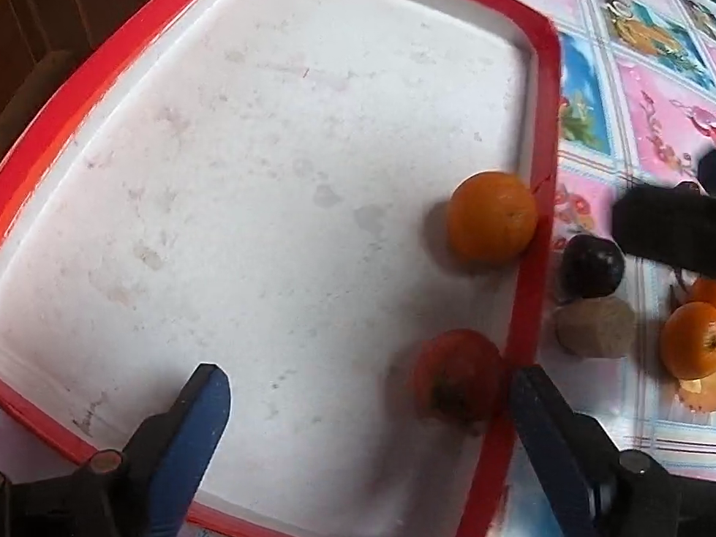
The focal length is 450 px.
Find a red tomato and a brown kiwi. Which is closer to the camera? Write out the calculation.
Red tomato: pixel (458, 388), depth ≈ 12.8 cm
Brown kiwi: pixel (594, 326), depth ≈ 15.3 cm
Comparison: 12.8 < 15.3
Closer to the camera: red tomato
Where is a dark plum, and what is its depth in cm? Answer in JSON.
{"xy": [591, 267], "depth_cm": 16.7}
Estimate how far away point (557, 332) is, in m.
0.171
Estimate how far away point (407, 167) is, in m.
0.192
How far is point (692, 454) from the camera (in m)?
0.153
